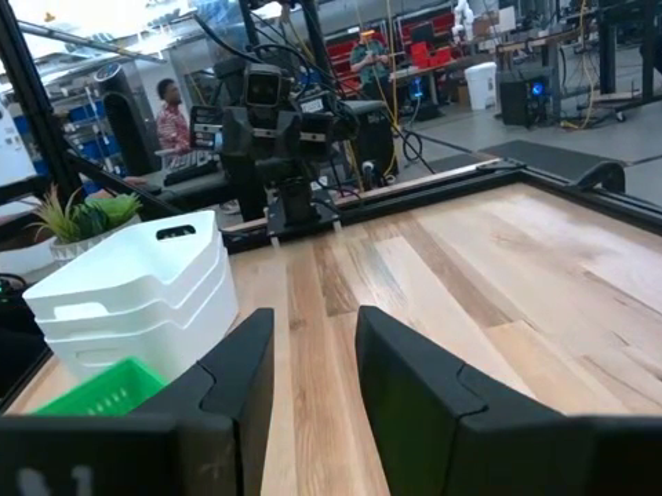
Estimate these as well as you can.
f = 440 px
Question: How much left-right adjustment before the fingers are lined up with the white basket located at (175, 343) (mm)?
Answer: 106 mm left

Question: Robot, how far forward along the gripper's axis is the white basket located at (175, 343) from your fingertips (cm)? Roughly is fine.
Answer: 28 cm

